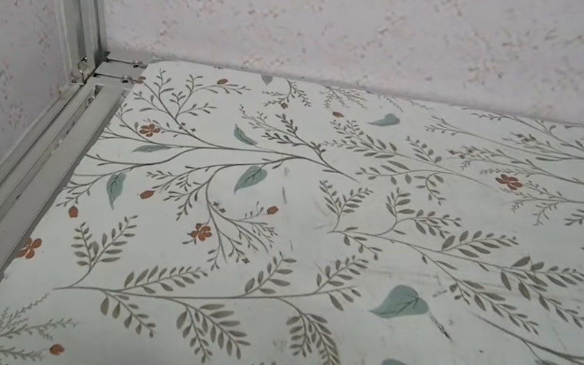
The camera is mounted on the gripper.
The spot at pixel (x=461, y=298) sits 28.5 cm from the camera.
The depth at the spot at pixel (x=437, y=140) is 38.7 cm.
In the real scene, the spot at pixel (x=461, y=298) and the spot at pixel (x=466, y=127) are separated by 16.1 cm, point to point.
In the comparison between the spot at pixel (x=34, y=276) and the spot at pixel (x=466, y=127), the closer to the camera is the spot at pixel (x=34, y=276).
The camera sees the spot at pixel (x=244, y=336) at a depth of 24.5 cm.
The spot at pixel (x=351, y=88) is more remote from the camera than the spot at pixel (x=33, y=107) by 6.9 cm.
